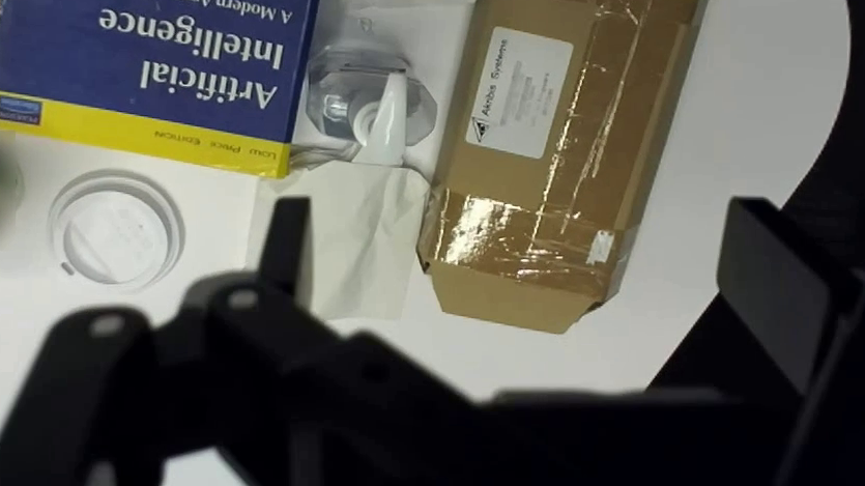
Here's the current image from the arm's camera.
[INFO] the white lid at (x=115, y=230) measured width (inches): 4
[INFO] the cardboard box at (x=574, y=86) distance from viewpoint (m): 0.48
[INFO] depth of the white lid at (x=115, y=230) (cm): 52
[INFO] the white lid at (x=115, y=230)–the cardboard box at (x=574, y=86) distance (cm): 32
